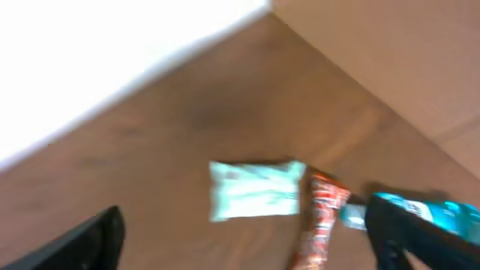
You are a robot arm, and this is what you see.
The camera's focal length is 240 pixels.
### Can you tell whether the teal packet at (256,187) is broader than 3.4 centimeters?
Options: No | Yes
Yes

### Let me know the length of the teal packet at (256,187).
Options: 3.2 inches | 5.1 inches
5.1 inches

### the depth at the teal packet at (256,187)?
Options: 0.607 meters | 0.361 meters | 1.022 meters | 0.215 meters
0.361 meters

